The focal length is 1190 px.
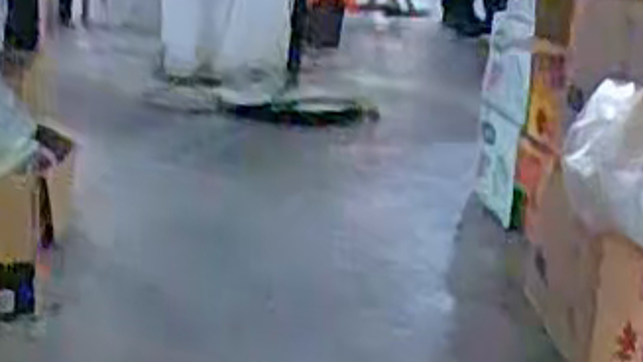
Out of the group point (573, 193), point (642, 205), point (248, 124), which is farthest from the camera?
point (248, 124)

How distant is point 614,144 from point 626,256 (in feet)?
0.413

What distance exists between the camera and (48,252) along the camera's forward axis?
1726 millimetres

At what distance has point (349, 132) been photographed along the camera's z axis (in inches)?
102.51

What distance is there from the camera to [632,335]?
1.309 metres

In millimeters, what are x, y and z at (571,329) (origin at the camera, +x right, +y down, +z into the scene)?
(309, 184, 1458)

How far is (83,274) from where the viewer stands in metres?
1.755

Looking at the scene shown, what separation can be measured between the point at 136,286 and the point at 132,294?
0.013 meters

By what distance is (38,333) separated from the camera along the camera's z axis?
5.680ft

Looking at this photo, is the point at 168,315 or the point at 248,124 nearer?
the point at 168,315

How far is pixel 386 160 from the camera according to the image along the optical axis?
7.916 ft

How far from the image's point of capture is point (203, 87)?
2.896 metres

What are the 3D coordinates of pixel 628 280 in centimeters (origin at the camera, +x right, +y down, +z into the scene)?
(34.2, 11.1, 130.7)

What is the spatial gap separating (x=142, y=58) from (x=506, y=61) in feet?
3.809

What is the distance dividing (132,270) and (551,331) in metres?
0.641

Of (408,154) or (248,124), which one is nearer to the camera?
(408,154)

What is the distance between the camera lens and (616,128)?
1.256m

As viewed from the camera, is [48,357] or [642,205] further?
[48,357]

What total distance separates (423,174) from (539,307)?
93.6 cm

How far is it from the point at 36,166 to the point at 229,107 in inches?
45.05

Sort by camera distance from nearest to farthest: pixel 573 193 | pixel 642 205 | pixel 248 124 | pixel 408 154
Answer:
pixel 642 205
pixel 573 193
pixel 408 154
pixel 248 124

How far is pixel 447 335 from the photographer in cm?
153.3

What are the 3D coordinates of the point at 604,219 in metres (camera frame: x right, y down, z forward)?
(0.319, 0.043, 1.323)
